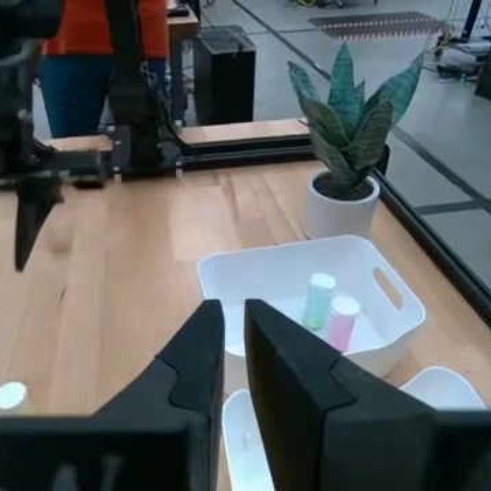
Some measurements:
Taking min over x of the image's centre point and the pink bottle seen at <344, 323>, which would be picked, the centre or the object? The centre.
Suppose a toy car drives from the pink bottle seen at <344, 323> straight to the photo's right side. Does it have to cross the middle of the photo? No.
